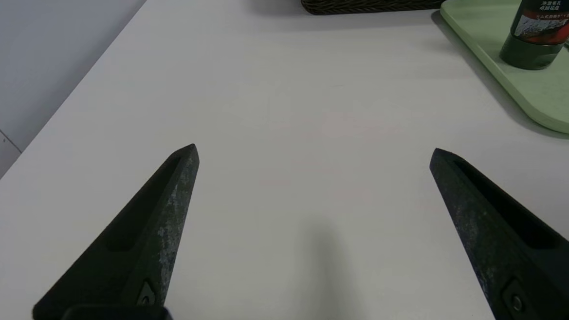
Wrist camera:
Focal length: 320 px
1. Give me the depth of the spot at pixel x=485, y=47. Reply in plain English.
Measured from the camera, the spot at pixel x=485, y=47 is 34.0 cm away.
2. How far is the spot at pixel x=195, y=239 located from the spot at pixel x=485, y=47? Reply in plain English.
A string stretched from the spot at pixel x=195, y=239 to the spot at pixel x=485, y=47 would measure 35.7 cm.
3. Guess how far the spot at pixel x=313, y=220 is from the lens. Reply in plain English.
The spot at pixel x=313, y=220 sits 20.2 cm from the camera.
4. camera to the spot at pixel x=195, y=239 distance pls
Reply in plain English.
Seen from the camera, the spot at pixel x=195, y=239 lies at a depth of 19.7 cm.
